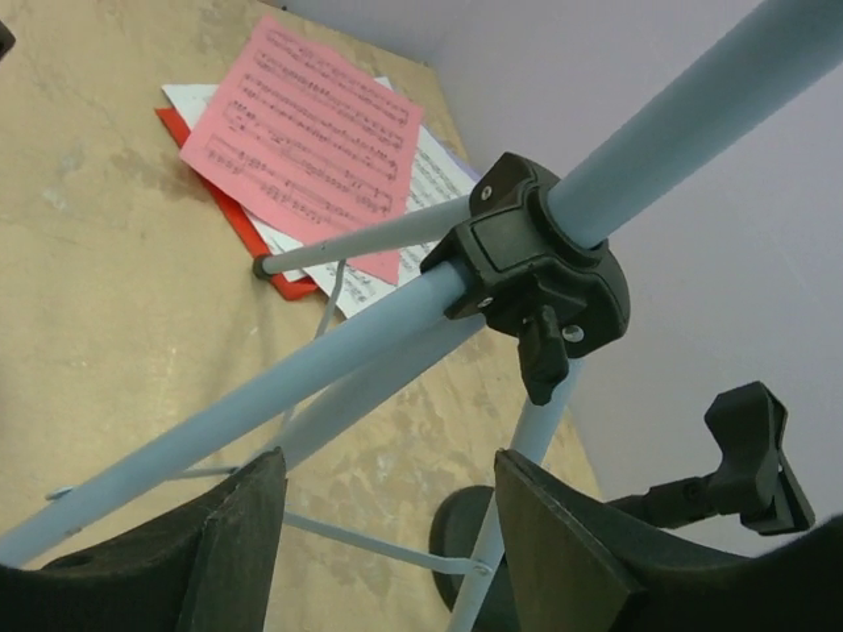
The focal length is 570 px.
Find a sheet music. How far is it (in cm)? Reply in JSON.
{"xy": [304, 134], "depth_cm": 56.1}
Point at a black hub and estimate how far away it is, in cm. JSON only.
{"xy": [456, 526], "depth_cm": 42.0}
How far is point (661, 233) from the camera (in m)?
0.522
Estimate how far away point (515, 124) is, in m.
0.667
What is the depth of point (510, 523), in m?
0.125
